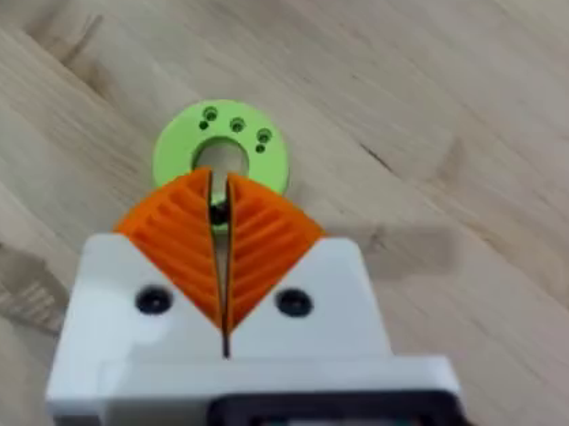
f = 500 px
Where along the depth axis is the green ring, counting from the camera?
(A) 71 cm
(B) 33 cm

B

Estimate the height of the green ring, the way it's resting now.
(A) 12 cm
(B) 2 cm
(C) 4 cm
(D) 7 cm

B

